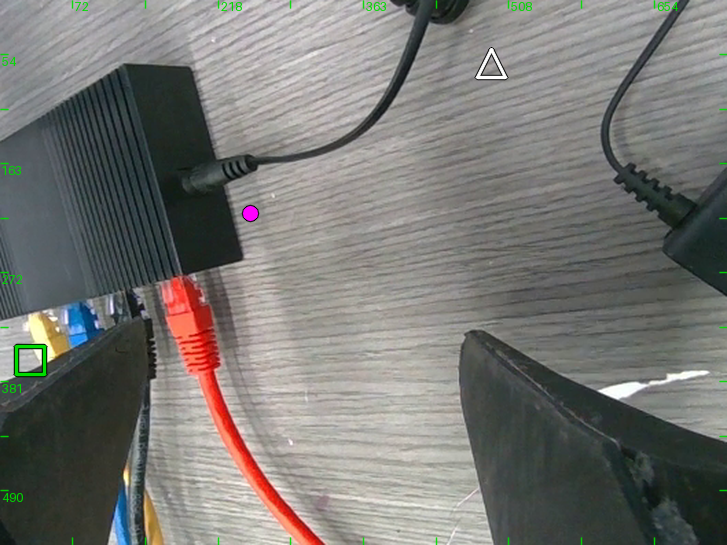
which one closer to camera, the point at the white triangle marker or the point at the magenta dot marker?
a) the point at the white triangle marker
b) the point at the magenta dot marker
a) the point at the white triangle marker

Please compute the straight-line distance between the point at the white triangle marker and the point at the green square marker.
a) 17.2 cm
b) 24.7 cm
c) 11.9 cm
b) 24.7 cm

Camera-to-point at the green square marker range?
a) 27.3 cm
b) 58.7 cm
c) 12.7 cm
a) 27.3 cm

